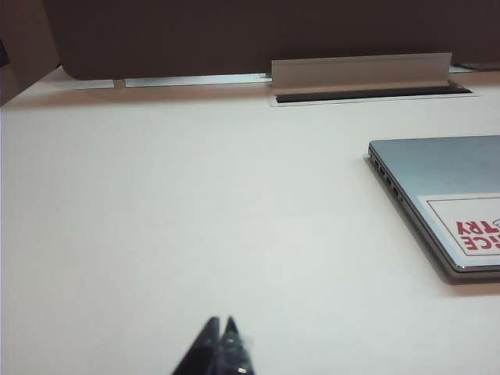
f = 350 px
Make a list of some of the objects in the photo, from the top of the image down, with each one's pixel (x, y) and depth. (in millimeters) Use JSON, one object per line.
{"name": "dark brown divider panel", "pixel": [95, 39], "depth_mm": 709}
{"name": "silver laptop", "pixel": [448, 187], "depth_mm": 365}

